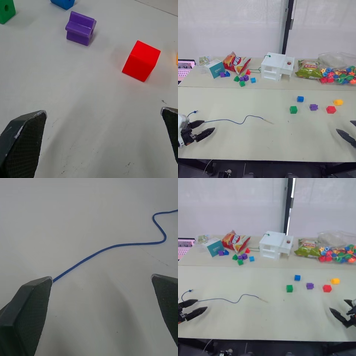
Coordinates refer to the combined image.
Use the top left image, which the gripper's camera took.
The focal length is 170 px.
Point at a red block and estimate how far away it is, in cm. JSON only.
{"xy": [141, 60], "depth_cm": 18.3}
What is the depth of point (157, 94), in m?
0.20
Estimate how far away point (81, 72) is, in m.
0.20
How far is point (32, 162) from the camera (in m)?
0.08
